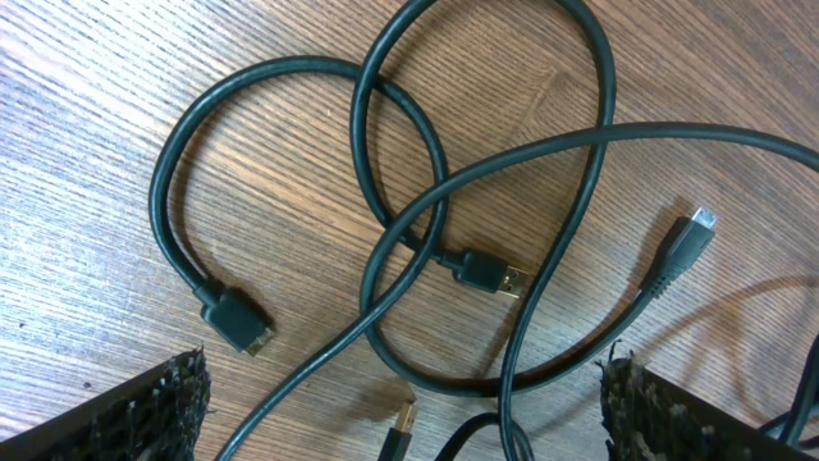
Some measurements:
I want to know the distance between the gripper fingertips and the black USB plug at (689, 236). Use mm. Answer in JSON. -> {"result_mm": 154}
